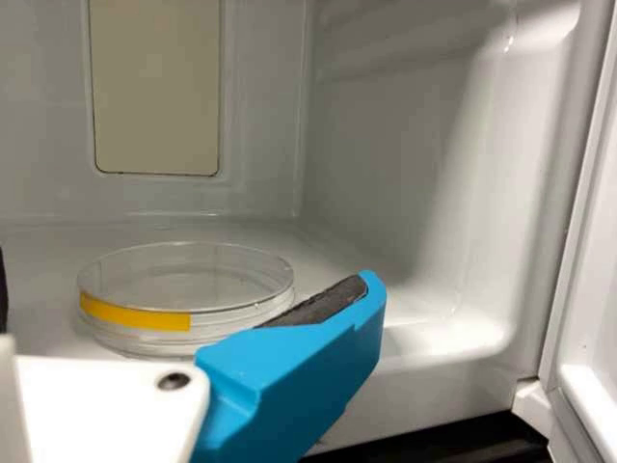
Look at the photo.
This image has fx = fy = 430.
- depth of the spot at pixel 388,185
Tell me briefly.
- It's 10.7 inches away.
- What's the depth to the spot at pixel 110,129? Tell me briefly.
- Roughly 13.7 inches.
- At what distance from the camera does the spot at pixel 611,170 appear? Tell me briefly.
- 5.8 inches or so.
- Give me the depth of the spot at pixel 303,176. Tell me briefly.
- Close to 15.5 inches.
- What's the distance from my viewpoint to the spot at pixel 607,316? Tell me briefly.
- It's 5.9 inches away.
